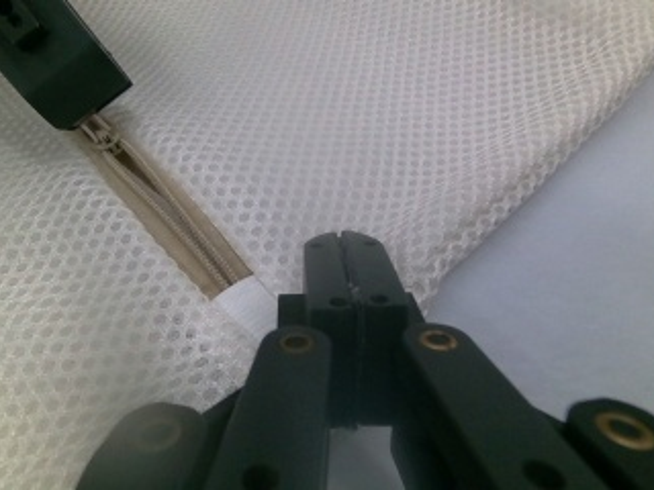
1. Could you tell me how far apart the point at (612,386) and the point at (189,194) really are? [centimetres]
Roughly 10.7 cm in a straight line.
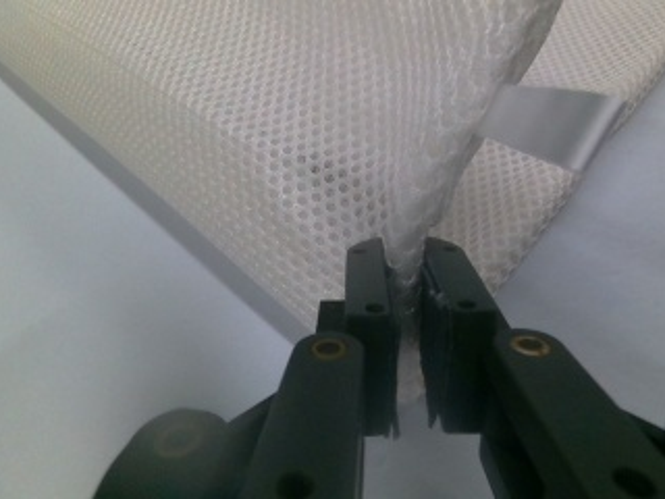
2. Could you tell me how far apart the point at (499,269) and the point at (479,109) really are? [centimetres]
Roughly 5.1 cm in a straight line.
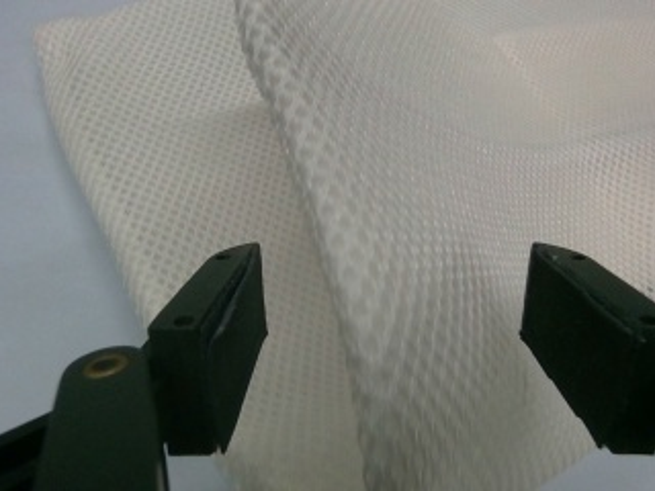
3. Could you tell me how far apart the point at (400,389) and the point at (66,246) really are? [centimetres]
Roughly 15.0 cm in a straight line.
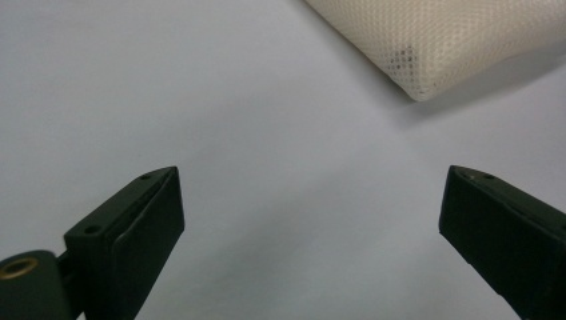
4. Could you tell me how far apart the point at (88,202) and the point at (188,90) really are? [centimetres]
Roughly 8.8 cm in a straight line.
